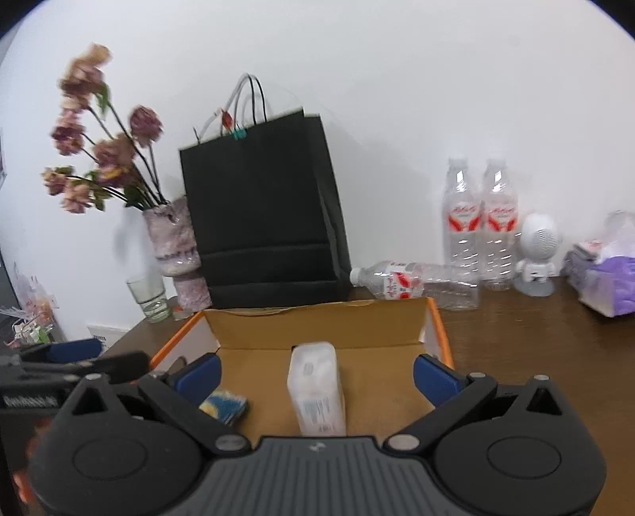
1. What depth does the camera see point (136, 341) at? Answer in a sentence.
The depth is 52.9 cm.
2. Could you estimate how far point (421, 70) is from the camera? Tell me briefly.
Maybe 37.1 cm.
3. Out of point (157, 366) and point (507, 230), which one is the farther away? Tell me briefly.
Point (507, 230).
